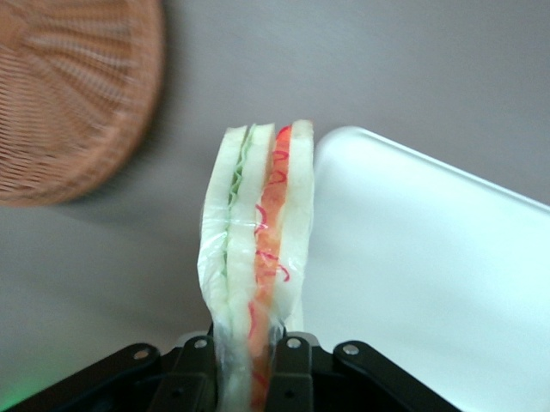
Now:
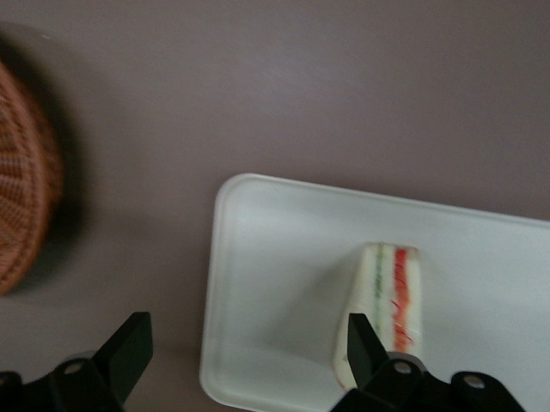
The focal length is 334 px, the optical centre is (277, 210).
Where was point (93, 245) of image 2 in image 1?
[161, 166]
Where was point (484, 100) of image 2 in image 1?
out of view
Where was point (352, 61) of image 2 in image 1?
[494, 36]
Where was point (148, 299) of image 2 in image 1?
hidden
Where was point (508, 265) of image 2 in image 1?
out of view
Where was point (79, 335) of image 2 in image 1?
[120, 258]
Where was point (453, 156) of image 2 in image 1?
out of view
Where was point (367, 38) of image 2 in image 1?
[518, 14]
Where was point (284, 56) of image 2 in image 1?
[429, 12]
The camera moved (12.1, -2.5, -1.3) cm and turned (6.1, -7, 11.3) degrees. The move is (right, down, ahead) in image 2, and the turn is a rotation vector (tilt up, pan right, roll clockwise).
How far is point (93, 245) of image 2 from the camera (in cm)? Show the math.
Match in image 1: (161, 166)
Lens distortion: small
With the camera's turn undone = (161, 166) rotated by (-6.1, 7, -11.3) degrees = (203, 221)
Shift in x = 203 − 93 = 110 px
Pixels from centre = 203 − 277 = -74 px
Depth = (focal length × move right − pixels from centre × move ahead) ÷ shift = (334 × 12.1 − (-74) × (-1.3)) ÷ 110 = (4041.4 − 96.2) ÷ 110 = 3945.2 ÷ 110 = 35.9 cm
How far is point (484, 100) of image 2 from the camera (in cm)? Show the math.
Match in image 1: out of view, so can't triangulate
Depth by eye ≈ 27.8 cm
